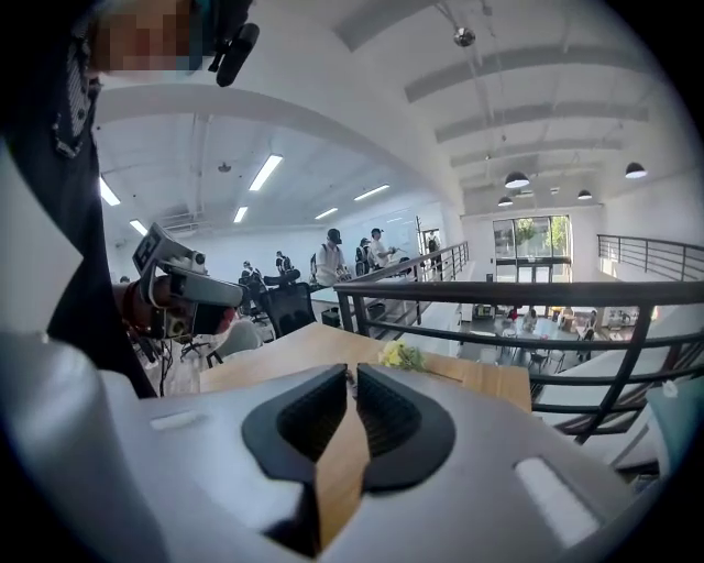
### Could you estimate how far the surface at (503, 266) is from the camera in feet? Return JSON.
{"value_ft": 16.6}

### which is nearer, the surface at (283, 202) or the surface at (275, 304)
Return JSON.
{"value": "surface at (275, 304)"}

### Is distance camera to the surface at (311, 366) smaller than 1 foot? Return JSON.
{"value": false}

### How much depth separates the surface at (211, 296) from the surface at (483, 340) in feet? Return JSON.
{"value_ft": 1.3}

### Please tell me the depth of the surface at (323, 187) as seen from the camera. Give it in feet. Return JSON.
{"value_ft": 15.9}

